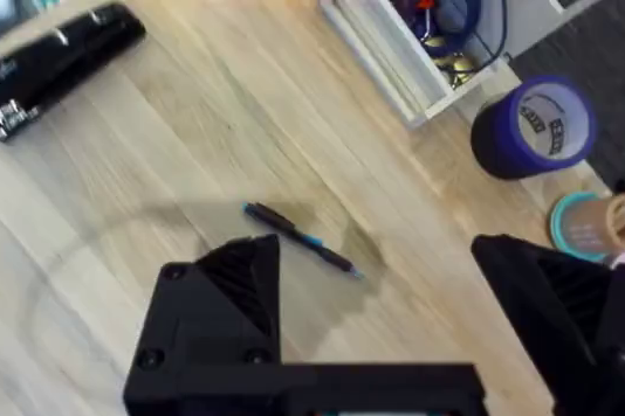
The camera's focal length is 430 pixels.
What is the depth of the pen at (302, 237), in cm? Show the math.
True span ≈ 13.8 cm
Opposite edges: (246, 204), (359, 271)
Apparent span = √((359 − 246)² + (271 − 204)²) = 131 px
Distance from the camera = focal length × true span / apparent span = 430 × 13.8 / 131 = 45.3 cm
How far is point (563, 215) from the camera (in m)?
0.478
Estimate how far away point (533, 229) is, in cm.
49.1
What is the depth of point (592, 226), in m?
0.442
